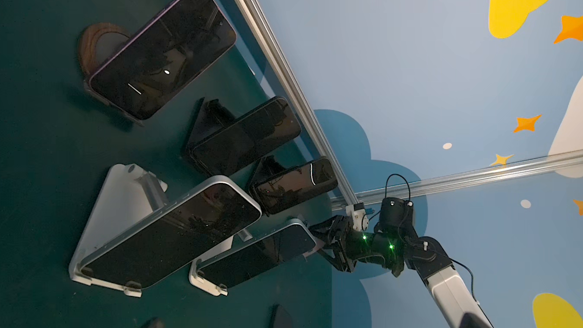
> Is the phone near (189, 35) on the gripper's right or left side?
left
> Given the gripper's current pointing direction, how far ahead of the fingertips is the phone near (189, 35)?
approximately 24.2 centimetres
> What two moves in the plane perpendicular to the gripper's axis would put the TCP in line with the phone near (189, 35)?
left: 12.2 centimetres, up: 5.3 centimetres
